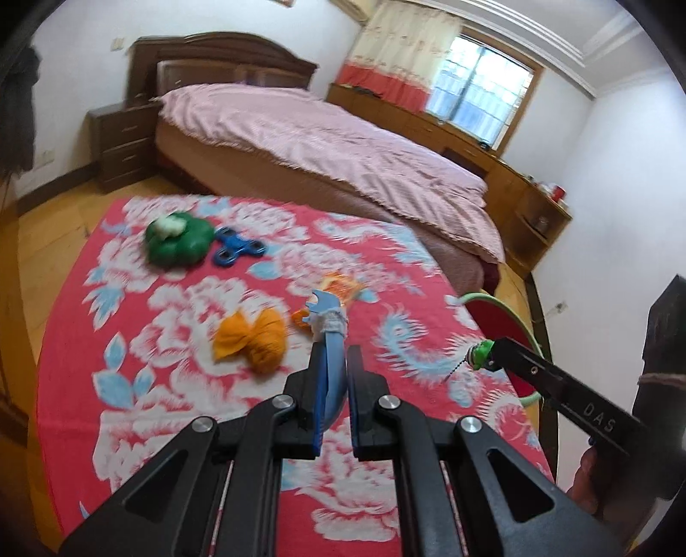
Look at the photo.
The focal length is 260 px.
**Question:** Tell me the distance from the viewpoint to the spot at pixel x=208, y=326.
[A] 22.8cm
[B] 42.1cm
**Answer:** A

**Question:** Please give distance of the red floral tablecloth near x=129, y=386 from the blue three-lobed fidget spinner near x=236, y=251.
[A] 12.6cm
[B] 20.2cm
**Answer:** B

**Question:** distance from camera to the blue three-lobed fidget spinner near x=236, y=251?
[A] 18.9cm
[B] 49.4cm
[C] 30.5cm
**Answer:** C

**Question:** I need to know if the red floral tablecloth near x=129, y=386 is closer than 30cm to the camera.
[A] Yes
[B] No
**Answer:** A

